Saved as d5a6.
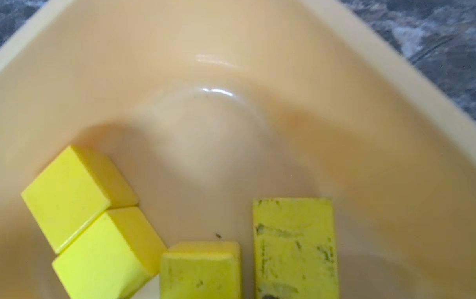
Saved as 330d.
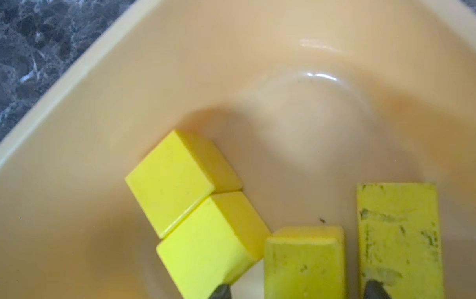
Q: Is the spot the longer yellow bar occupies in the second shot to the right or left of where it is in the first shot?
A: right
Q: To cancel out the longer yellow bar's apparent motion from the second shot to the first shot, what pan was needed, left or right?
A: left
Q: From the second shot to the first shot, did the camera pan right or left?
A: right
